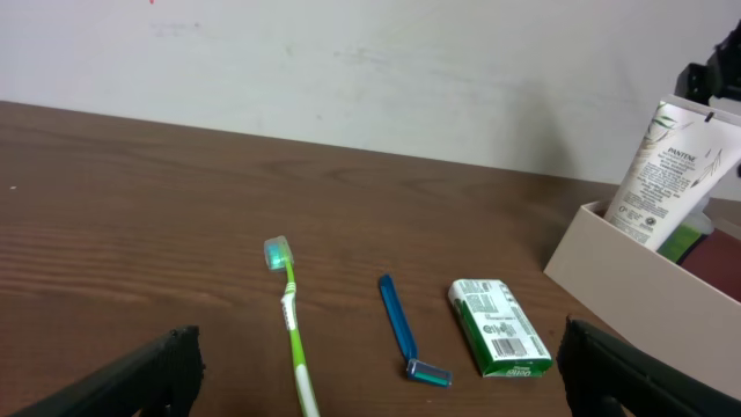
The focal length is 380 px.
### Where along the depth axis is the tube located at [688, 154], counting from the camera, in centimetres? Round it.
Approximately 31cm.

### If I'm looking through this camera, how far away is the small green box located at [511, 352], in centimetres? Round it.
The small green box located at [511, 352] sits about 29cm away.

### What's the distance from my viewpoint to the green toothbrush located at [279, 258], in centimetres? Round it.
The camera is 34cm from the green toothbrush located at [279, 258].

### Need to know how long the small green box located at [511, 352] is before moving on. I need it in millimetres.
I'd put the small green box located at [511, 352] at 86mm.

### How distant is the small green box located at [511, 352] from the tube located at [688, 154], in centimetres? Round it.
Straight line: 22cm.

